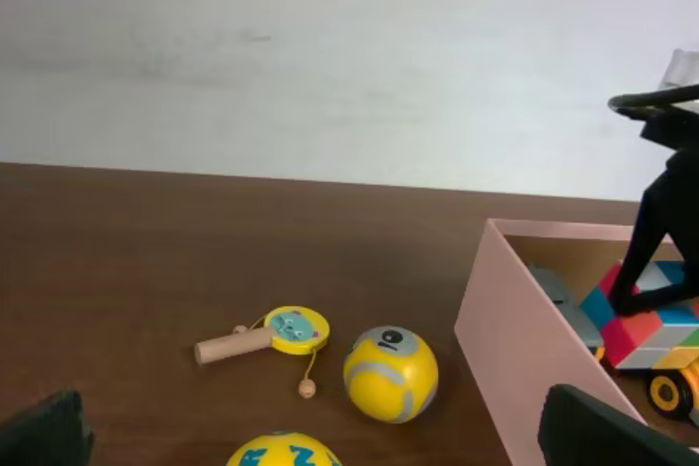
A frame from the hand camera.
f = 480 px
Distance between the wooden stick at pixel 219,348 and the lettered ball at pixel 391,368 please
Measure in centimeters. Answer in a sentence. The distance separating the wooden stick at pixel 219,348 and the lettered ball at pixel 391,368 is roughly 12.2 centimeters.
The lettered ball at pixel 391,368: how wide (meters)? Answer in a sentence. To fit around the lettered ball at pixel 391,368, the fingers should spread 0.053 meters.
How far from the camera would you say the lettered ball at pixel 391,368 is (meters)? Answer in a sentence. The lettered ball at pixel 391,368 has a depth from the camera of 0.273 meters.
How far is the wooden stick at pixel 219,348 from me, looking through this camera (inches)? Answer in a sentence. The wooden stick at pixel 219,348 appears at a camera distance of 12.8 inches.
